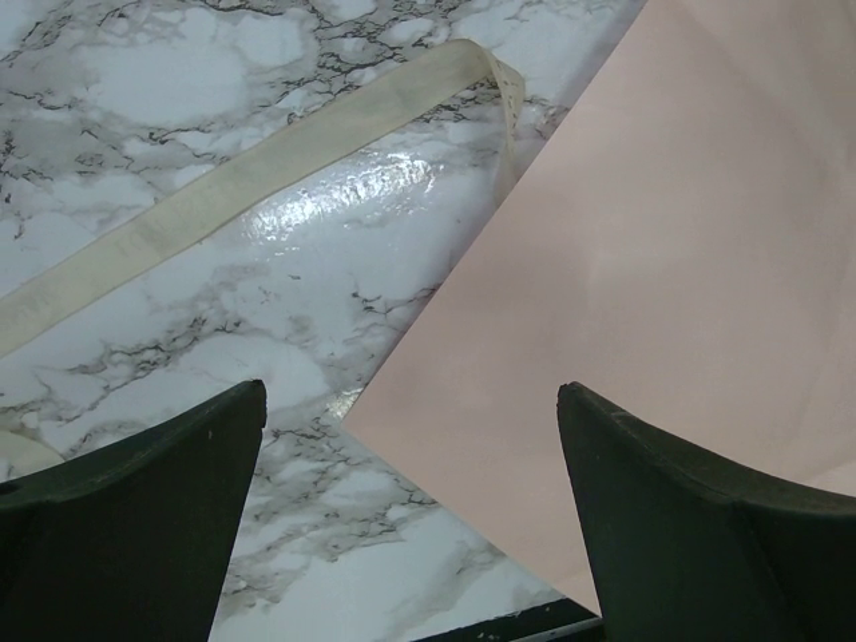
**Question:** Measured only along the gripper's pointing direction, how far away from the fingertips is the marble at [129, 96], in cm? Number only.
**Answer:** 17.0

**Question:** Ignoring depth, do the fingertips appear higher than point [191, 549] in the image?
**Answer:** yes

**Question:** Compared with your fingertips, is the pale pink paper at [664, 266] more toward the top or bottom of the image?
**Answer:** top

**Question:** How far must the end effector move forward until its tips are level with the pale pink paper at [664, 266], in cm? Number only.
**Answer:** 12.2

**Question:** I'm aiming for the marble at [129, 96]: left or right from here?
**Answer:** left

